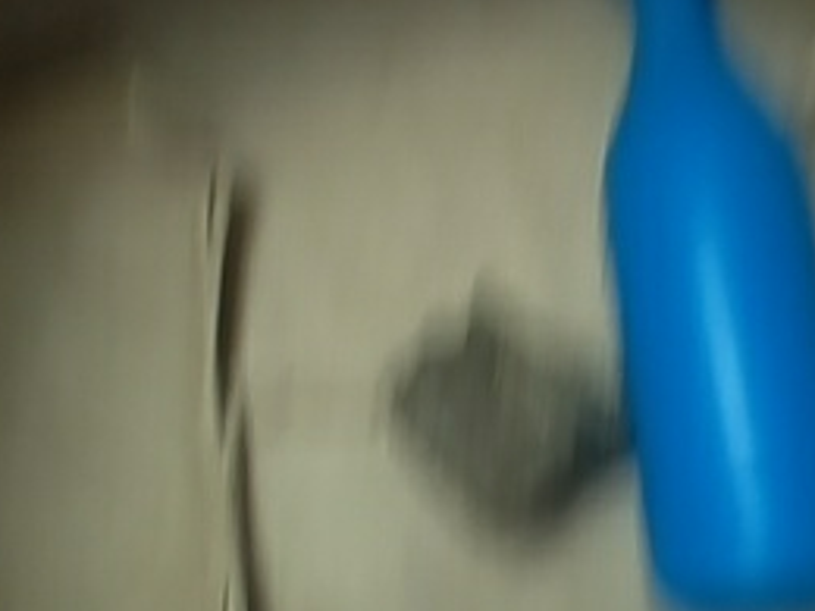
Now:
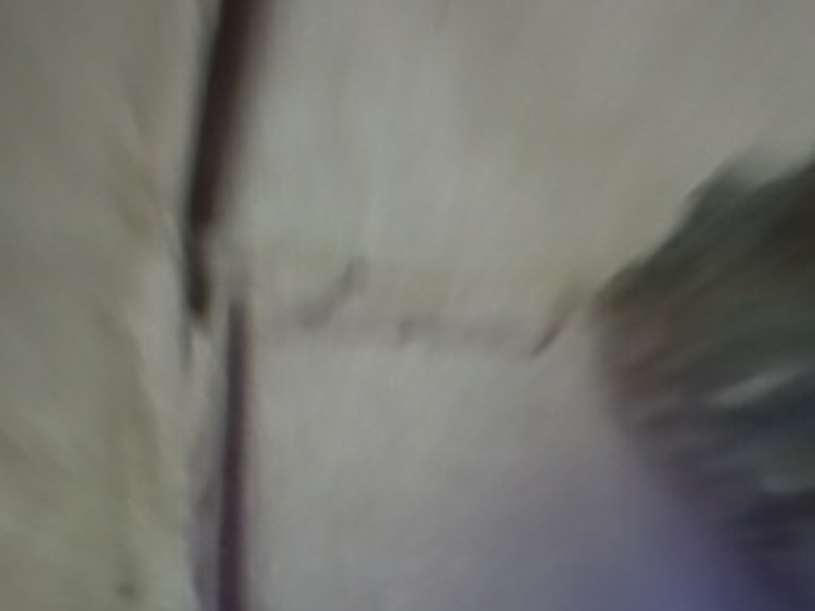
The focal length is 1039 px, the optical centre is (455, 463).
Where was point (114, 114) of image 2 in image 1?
[179, 315]
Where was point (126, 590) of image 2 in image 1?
[193, 530]
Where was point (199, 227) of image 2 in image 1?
[220, 361]
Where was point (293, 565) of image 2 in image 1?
[270, 513]
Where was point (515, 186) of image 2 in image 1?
[359, 331]
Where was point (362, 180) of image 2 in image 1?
[291, 334]
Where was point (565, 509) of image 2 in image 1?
[393, 474]
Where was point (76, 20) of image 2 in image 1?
[161, 275]
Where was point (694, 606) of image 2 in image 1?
[455, 515]
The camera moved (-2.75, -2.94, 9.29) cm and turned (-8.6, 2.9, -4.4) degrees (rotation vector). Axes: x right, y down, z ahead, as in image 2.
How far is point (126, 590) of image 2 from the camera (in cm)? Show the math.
In image 1: (193, 530)
Lens distortion: small
Corrected for the turn = (193, 530) rotated by (8.6, -2.9, 4.4) degrees = (137, 351)
Shift in y = 351 − 590 = -239 px
Pixels from centre = 351 − 463 = -112 px
Depth = (focal length × move down − pixels from centre × move ahead) / shift = (1039 × (-2.94) − (-112) × 9.29) / (-239) = (-3054.66 − (-1040.48)) / (-239) = -2014.18 / (-239) = 8.4 cm
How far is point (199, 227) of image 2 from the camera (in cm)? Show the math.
In image 1: (220, 361)
Lens distortion: small
Corrected for the turn = (220, 361) rotated by (8.6, -2.9, 4.4) degrees = (172, 177)
Shift in y = 177 − 227 = -50 px
Pixels from centre = 177 − 463 = -286 px
Depth = (focal length × move down − pixels from centre × move ahead) / shift = (1039 × (-2.94) − (-286) × 9.29) / (-50) = (-3054.66 − (-2656.94)) / (-50) = -397.72 / (-50) = 8.0 cm
